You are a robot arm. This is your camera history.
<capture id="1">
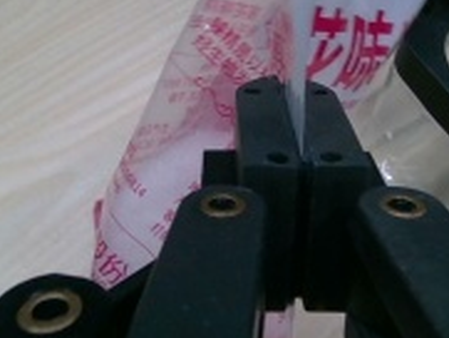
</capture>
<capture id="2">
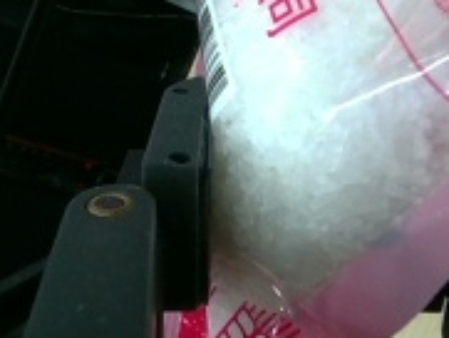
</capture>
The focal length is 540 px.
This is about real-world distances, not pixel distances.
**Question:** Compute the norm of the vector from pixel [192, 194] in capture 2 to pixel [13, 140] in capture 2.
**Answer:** Estimated: 154.7 centimetres.

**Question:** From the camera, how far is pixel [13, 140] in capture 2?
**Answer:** Estimated at 151.1 centimetres.

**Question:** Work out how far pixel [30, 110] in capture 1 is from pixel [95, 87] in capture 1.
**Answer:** 3.4 centimetres or so.

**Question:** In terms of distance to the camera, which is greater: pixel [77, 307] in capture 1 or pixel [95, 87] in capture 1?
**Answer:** The more distant is pixel [95, 87] in capture 1.

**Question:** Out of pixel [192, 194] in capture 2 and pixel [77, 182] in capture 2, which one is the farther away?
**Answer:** Pixel [77, 182] in capture 2 sits farther back.

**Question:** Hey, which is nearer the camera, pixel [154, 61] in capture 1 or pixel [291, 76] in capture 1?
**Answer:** Pretty sure it's pixel [291, 76] in capture 1.

